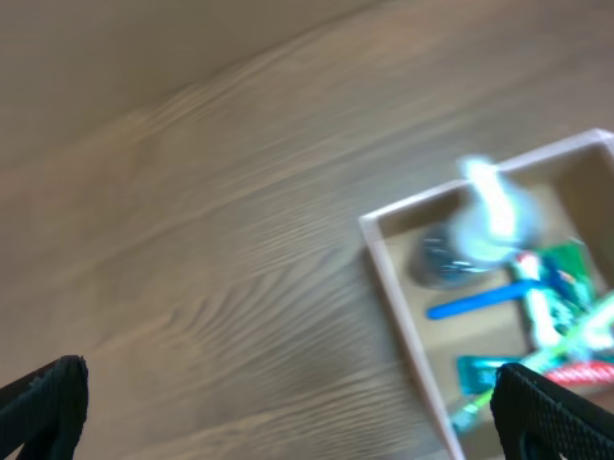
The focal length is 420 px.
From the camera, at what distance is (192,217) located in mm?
454

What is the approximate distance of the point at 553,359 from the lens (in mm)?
340

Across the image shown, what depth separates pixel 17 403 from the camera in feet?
0.23

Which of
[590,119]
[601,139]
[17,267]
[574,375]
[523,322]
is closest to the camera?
[601,139]

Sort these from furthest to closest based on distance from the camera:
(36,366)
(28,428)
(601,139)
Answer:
(36,366), (601,139), (28,428)

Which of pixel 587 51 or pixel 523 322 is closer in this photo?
pixel 523 322

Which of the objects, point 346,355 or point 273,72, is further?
point 273,72

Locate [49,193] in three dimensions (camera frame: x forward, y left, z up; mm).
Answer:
(492, 314, 44)

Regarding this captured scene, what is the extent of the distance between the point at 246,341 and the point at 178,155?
0.23 meters

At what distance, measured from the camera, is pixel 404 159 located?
43.1 cm

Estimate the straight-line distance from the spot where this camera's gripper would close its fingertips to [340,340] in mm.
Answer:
312

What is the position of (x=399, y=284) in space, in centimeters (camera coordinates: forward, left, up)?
(40.0, -8.8, -5.2)

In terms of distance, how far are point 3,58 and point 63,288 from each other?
0.24 metres

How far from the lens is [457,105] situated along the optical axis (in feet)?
1.43

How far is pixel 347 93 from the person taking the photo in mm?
460

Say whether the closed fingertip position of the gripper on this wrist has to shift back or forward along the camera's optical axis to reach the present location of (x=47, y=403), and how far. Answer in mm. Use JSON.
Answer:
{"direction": "back", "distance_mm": 17}

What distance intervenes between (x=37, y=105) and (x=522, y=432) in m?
0.52

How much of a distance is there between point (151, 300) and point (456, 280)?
0.31 meters

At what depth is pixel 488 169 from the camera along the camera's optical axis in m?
0.24

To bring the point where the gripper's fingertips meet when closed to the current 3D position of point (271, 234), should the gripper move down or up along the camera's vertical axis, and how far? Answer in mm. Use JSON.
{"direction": "up", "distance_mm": 29}

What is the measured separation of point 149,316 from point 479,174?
350mm

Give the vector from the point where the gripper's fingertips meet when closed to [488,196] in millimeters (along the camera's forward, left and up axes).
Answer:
(145, -108, 53)

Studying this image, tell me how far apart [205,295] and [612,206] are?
366 mm

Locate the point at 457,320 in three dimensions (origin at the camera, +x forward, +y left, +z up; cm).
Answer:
(38.4, -13.7, -8.3)

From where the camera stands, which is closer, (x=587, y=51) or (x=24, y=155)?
(x=587, y=51)

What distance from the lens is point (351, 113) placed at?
45.4 centimetres

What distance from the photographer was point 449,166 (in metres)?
0.42
